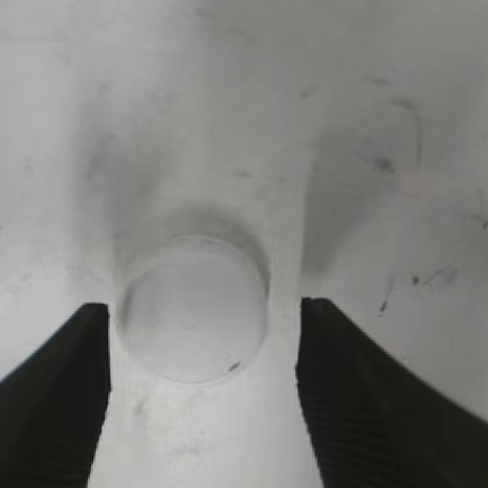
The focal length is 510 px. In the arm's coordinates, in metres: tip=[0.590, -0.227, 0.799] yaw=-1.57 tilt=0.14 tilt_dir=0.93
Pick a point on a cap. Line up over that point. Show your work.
Cap: pixel (192, 308)
Going straight down, the gripper lands at: (207, 322)
Offset right in the image ≈ -0.004 m
Offset up in the image ≈ 0.004 m
Image right, in the arm's axes = (cos(yaw), sin(yaw)) = (cos(-1.57), sin(-1.57)) = (0.001, -1.000)
Image up, in the arm's axes = (-sin(yaw), cos(yaw)) = (1.000, 0.001)
Move = offset right × image right + offset up × image up = -0.004 × (0.001, -1.000) + 0.004 × (1.000, 0.001) = (0.004, 0.004) m
New position = tip + move = (0.590, -0.227) + (0.004, 0.004) = (0.594, -0.223) m
Distance to move = √(0.004² + 0.004²) = 0.006 m
Lined up already (within 0.02 m)? 0.006 < 0.02, so yes
